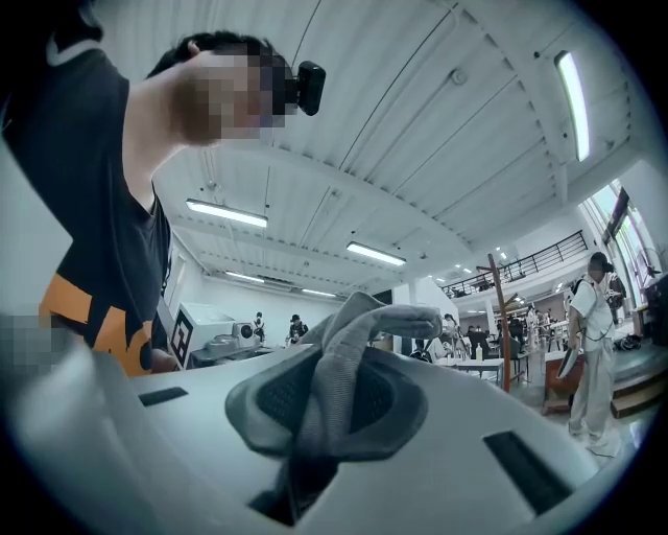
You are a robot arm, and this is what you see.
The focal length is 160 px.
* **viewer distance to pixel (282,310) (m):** 5.10
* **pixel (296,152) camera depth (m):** 1.41
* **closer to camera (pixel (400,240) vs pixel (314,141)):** pixel (314,141)
